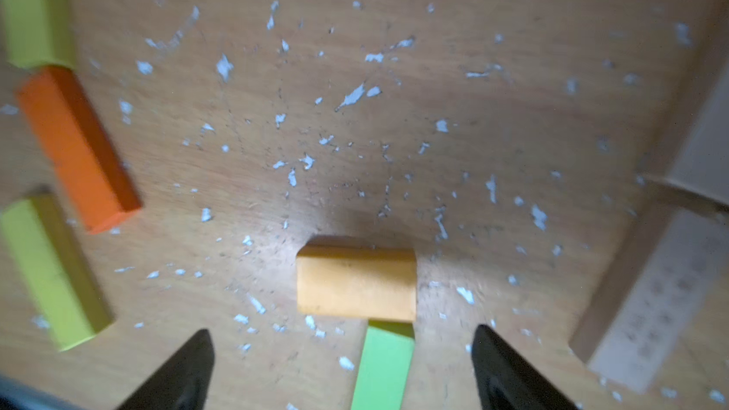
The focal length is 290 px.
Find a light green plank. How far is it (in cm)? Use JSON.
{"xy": [381, 379], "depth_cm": 14.9}
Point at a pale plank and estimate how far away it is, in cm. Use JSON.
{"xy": [658, 303], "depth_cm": 12.2}
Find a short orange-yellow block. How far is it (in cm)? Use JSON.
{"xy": [356, 282], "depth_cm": 14.2}
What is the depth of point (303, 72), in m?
0.150
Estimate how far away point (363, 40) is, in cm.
14.3
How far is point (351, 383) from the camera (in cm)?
16.5
